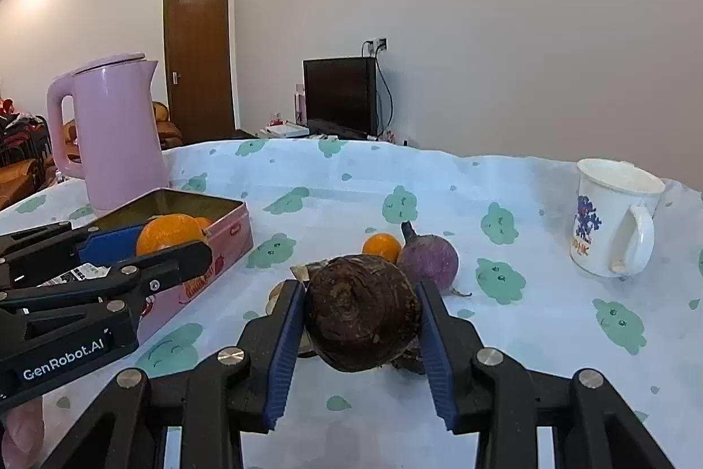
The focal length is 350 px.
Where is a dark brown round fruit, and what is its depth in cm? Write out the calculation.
Position in the image: (363, 311)
Edges: (308, 331), (413, 290)
Apparent span = √((413 − 308)² + (331 − 290)²) = 113 px
Actual span ≈ 3.7 cm
Depth = focal length × actual span ÷ apparent span = 350 × 3.7 ÷ 113 = 11.5 cm
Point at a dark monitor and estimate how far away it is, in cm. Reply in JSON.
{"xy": [341, 91], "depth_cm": 202.2}
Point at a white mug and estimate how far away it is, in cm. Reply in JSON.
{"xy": [612, 237], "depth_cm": 25.4}
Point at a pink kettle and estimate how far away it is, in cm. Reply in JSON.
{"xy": [124, 165], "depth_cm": 41.0}
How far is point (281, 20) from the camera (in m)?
2.779
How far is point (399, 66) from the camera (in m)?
1.763
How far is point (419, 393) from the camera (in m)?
0.182
